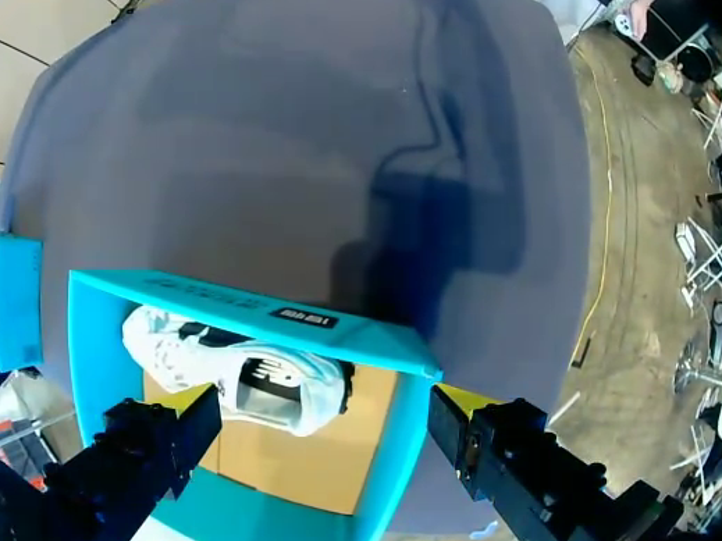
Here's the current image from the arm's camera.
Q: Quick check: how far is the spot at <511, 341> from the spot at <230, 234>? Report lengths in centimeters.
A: 36 cm.
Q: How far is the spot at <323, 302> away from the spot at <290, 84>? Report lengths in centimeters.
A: 29 cm.
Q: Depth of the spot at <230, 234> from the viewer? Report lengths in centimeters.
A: 33 cm.
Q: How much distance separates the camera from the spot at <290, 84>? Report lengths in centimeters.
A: 33 cm.
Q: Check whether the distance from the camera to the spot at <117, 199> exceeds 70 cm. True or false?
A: False.
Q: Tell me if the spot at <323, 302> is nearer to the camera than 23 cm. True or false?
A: False.
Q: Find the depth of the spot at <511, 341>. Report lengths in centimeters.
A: 31 cm.
